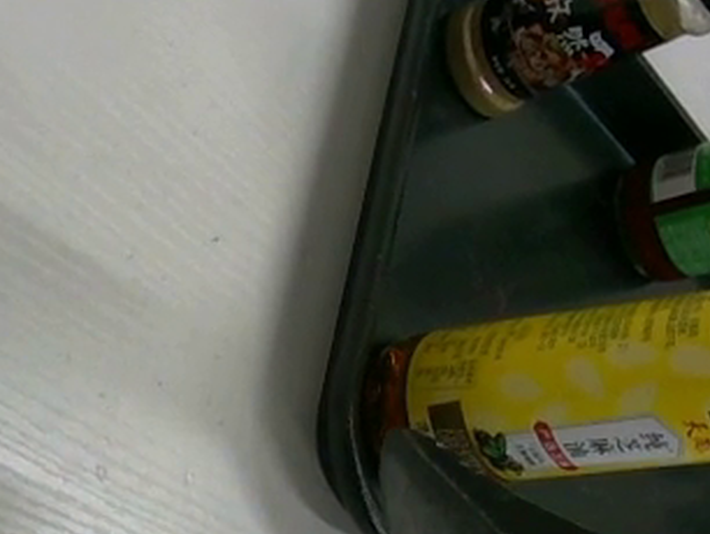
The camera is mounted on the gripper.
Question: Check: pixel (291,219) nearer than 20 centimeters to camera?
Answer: no

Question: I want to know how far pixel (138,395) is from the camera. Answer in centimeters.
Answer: 20.1

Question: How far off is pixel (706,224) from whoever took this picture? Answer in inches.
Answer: 15.0

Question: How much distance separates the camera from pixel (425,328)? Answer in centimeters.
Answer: 28.9

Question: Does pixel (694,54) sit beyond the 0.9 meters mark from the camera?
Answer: no

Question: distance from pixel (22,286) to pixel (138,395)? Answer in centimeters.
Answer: 3.7

